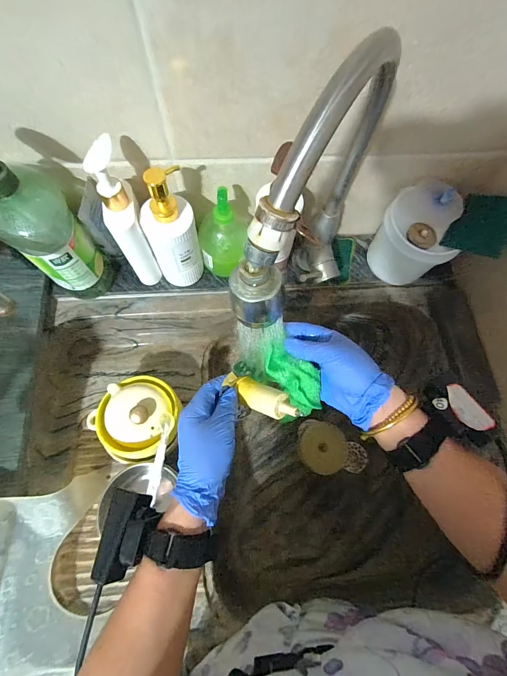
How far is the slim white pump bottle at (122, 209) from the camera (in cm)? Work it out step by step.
Edge pixels: (95, 139), (151, 285)
Actual span ≈ 22.9 cm
Apparent span = √((151 − 95)² + (285 − 139)²) = 156 px
Focal length ≈ 320 px
Depth = focal length × actual span ÷ apparent span = 320 × 22.9 ÷ 156 = 47.0 cm
